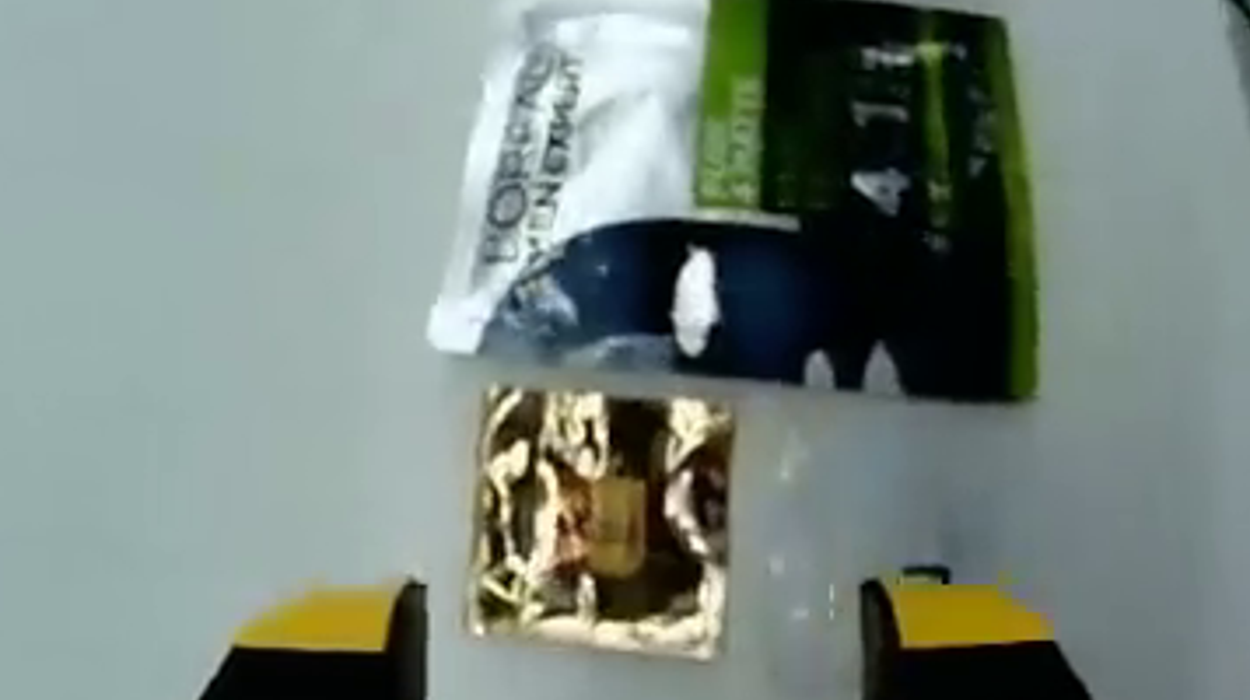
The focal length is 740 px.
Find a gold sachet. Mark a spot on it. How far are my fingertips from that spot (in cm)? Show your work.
Where the fingertips would meet: pixel (608, 554), depth ≈ 12.4 cm
Gold sachet: pixel (600, 502), depth ≈ 17.6 cm
Forward = object depth - fingertip depth = 17.6 - 12.4 = 5.2 cm
Right of the fingertips ≈ -0.3 cm
Down from the fingertips ≈ 0.7 cm
Distance = √(forward² + right² + down²) = √(5.2² + (-0.3)² + 0.7²) = 5.3 cm
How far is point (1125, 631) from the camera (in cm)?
15.0
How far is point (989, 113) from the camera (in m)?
0.195
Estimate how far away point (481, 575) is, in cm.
17.3
